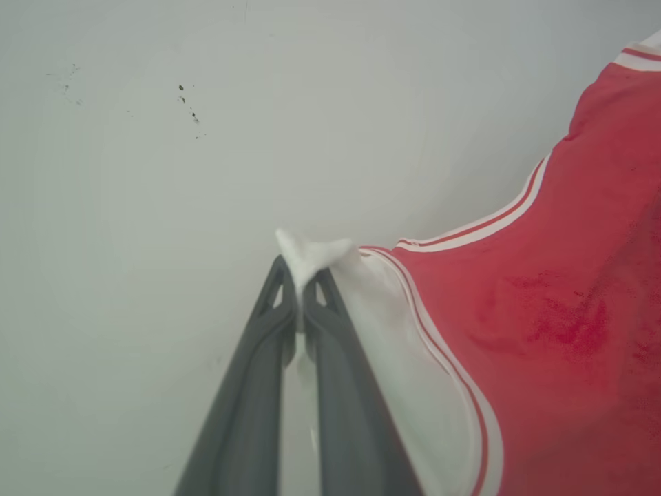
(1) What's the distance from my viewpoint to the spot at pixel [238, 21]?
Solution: around 13.1 inches
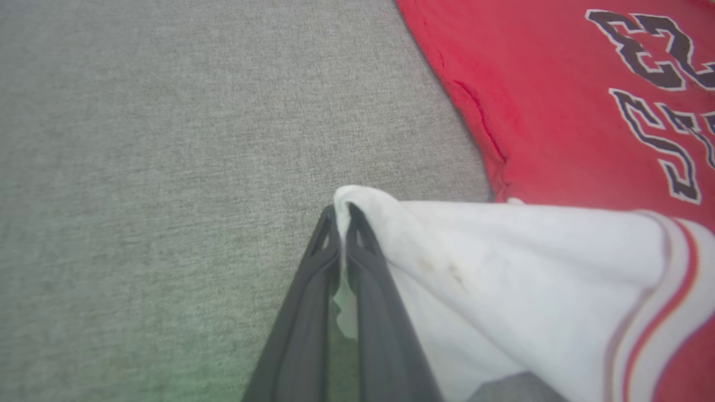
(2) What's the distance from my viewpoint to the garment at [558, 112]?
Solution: around 5.5 inches
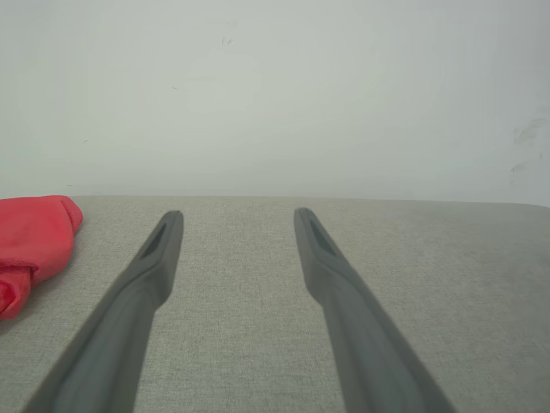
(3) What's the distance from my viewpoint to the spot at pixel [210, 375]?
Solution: around 8.3 inches
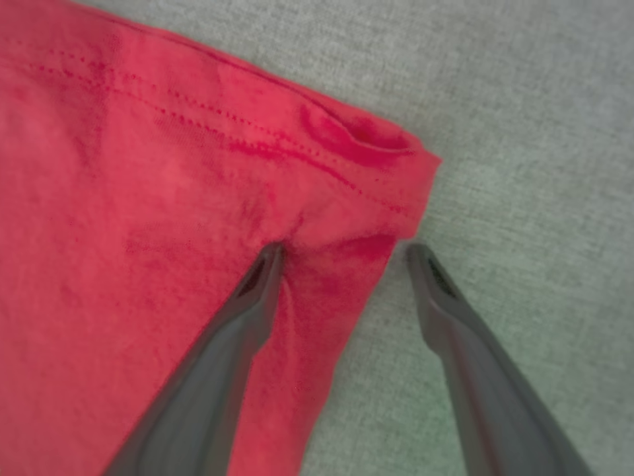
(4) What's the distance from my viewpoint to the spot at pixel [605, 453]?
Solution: around 3.8 inches
